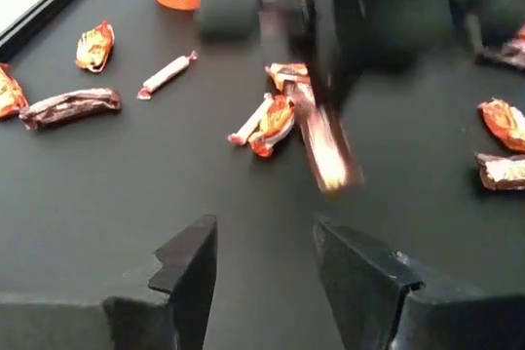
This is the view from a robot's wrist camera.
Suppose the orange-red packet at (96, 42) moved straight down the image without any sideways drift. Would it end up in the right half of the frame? no
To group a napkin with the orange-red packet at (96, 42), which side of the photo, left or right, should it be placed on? left
